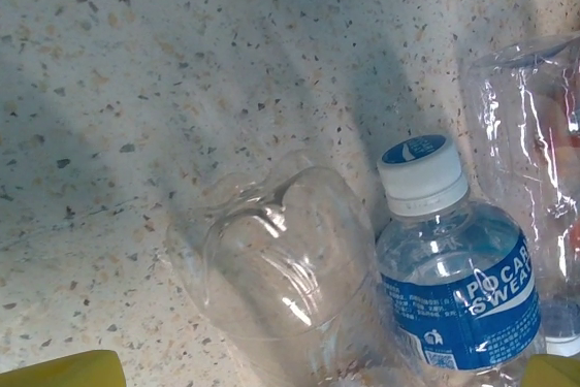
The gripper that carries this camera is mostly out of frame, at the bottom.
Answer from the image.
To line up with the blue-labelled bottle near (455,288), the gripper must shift right.
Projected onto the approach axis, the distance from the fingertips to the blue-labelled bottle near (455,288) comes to 2.1 inches.
